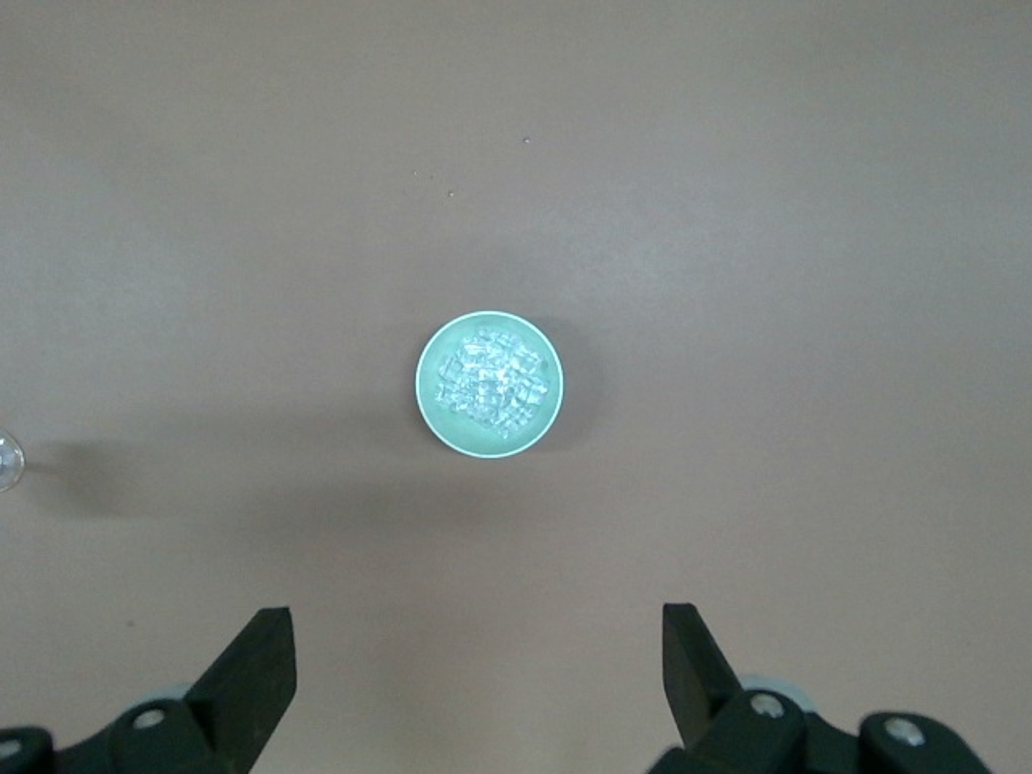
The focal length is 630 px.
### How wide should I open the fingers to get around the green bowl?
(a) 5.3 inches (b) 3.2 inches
a

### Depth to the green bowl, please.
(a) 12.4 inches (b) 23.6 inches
b

